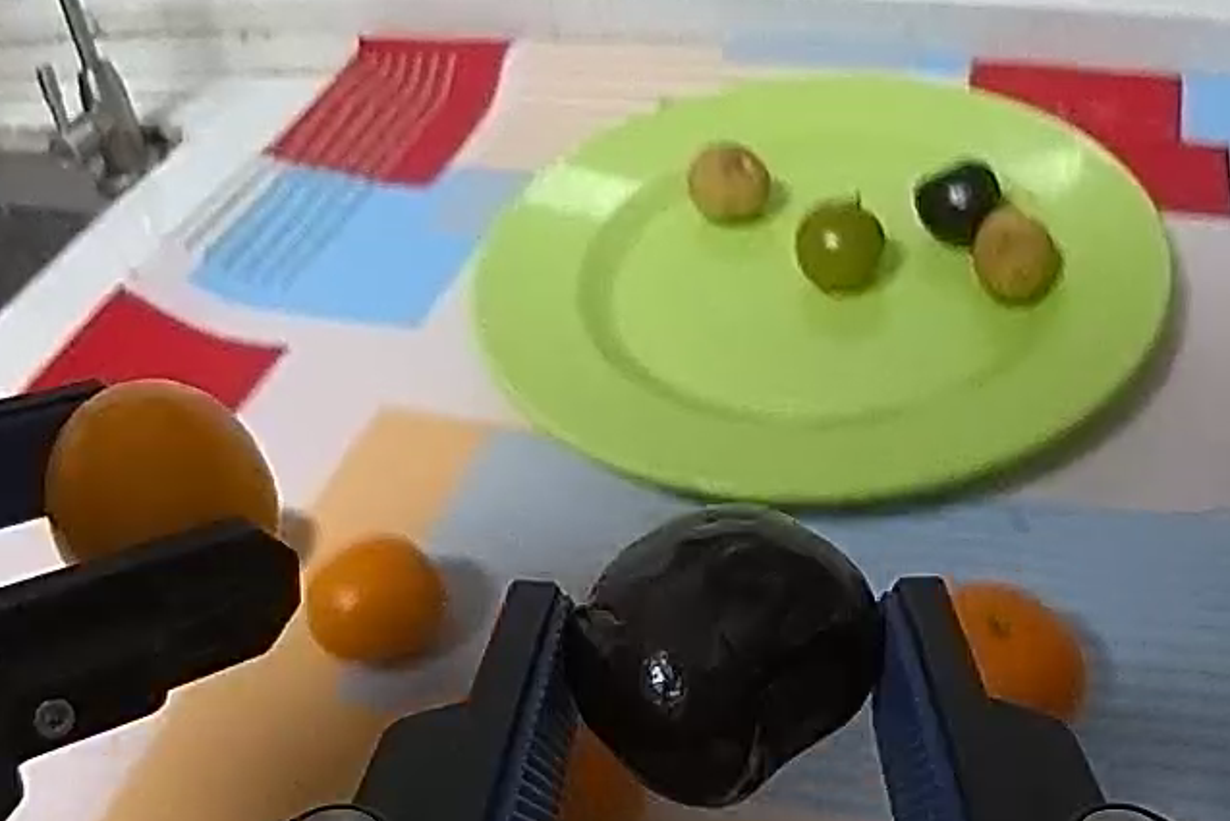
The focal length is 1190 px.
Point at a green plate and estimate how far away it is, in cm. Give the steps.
Location: (659, 337)
Endpoints: (474, 289), (1169, 289)
Span in the image = 1169 - 474 = 695 px
Physical span ≈ 21.7 cm
Depth = focal length * physical span / span in the image = 1190 * 21.7 / 695 = 37.2 cm
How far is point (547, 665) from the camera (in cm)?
10.4
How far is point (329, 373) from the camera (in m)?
0.38
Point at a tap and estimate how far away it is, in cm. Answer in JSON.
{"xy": [101, 128], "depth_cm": 52.6}
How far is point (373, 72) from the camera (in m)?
0.54
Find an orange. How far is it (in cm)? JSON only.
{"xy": [153, 460], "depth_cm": 13.9}
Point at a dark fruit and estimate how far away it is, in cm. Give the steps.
Location: (723, 642)
Endpoints: (600, 737), (845, 554)
Span in the image = sqrt((845 - 600)^2 + (737 - 554)^2) = 306 px
Physical span ≈ 3.0 cm
Depth = focal length * physical span / span in the image = 1190 * 3.0 / 306 = 11.7 cm
